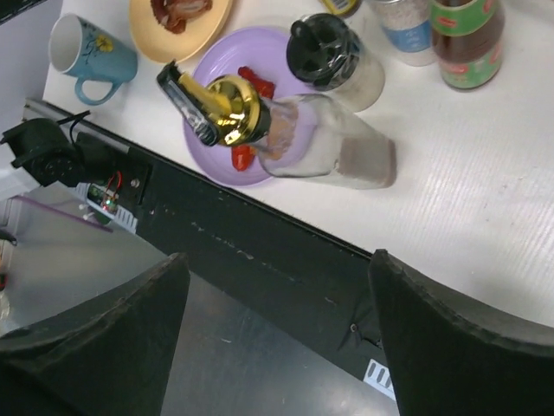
Estimate depth: pixel column 151, row 42. [cm]

56.8

How far into the scene is the gold-capped bottle at column 321, row 143, counting from the camera, in cm?

22.9

If I'm looking through this camera, how far away is pixel column 326, row 251, in cm?

43.9

How long would a straight line from the gold-capped bottle at column 321, row 143 to pixel column 269, row 190 be, in cm?

25.2

How much distance separates the camera from pixel column 160, row 341, in cm?

11.3

